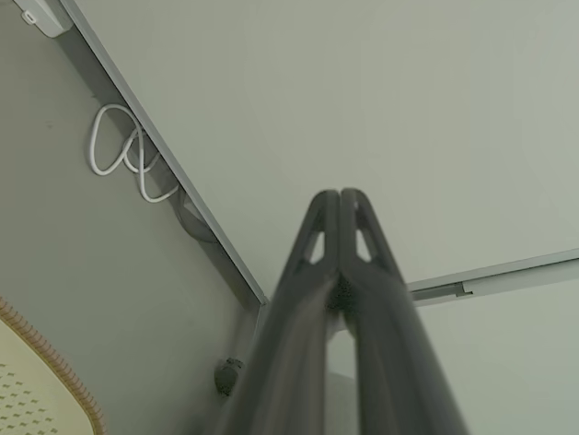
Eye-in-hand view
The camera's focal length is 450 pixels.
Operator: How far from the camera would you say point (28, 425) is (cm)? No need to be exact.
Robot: approx. 49 centimeters
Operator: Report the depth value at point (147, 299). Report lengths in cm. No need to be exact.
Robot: approx. 81 centimeters
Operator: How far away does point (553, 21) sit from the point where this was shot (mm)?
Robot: approx. 560 millimeters
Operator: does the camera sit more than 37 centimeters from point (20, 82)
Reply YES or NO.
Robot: YES
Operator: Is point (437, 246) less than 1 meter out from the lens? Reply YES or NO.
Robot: YES
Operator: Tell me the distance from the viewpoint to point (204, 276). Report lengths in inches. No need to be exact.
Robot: approx. 38 inches
